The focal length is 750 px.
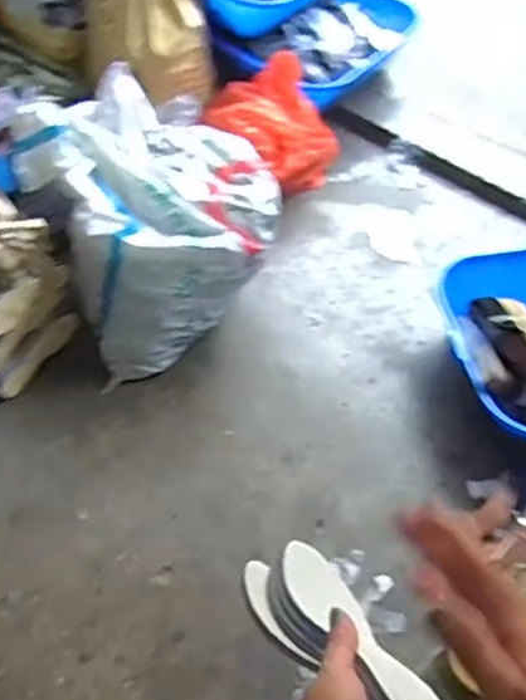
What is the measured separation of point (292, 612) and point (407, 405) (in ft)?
4.077

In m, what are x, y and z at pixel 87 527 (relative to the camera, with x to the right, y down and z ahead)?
(-0.361, 0.366, 1.540)

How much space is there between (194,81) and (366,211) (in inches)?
24.25

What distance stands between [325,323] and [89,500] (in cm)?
71.2

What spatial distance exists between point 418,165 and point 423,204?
4.93 inches

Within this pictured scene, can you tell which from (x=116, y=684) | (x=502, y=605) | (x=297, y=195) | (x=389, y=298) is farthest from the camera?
(x=297, y=195)

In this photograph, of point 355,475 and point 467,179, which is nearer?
point 355,475

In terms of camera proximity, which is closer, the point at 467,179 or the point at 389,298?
the point at 389,298

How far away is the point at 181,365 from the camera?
1.781 metres

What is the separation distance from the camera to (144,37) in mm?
2005

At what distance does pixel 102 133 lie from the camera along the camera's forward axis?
5.588 ft

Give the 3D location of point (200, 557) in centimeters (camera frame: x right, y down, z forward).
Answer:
(-12.6, 42.3, 151.6)

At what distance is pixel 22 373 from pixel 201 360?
40.8cm

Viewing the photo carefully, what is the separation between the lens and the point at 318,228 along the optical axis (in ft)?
7.232

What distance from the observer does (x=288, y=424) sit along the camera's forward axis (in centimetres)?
173.8

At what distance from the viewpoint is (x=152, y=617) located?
4.753ft

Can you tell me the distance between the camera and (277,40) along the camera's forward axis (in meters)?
2.300

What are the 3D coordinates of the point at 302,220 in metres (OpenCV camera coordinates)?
(0.114, -0.371, 2.135)

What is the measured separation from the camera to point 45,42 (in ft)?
6.901

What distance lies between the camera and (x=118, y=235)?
1.584 meters

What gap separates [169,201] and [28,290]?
35.5 centimetres

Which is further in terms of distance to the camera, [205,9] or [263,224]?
[205,9]

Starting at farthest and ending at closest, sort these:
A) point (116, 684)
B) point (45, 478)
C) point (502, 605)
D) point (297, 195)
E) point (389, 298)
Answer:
point (297, 195) → point (389, 298) → point (45, 478) → point (116, 684) → point (502, 605)
